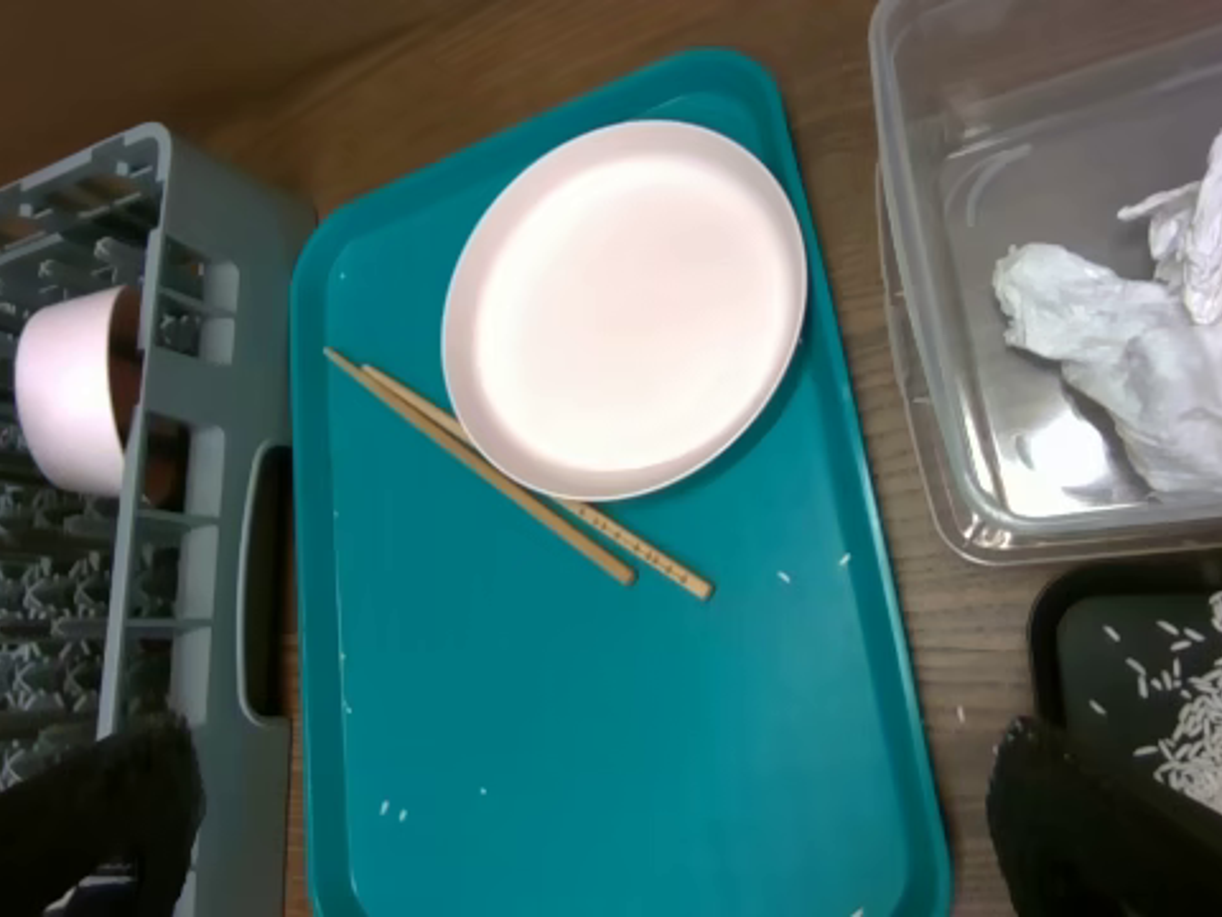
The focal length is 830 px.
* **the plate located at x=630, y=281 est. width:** 0.19 m
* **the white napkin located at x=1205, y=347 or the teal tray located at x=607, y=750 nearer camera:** the white napkin
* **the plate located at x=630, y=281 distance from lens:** 0.41 m
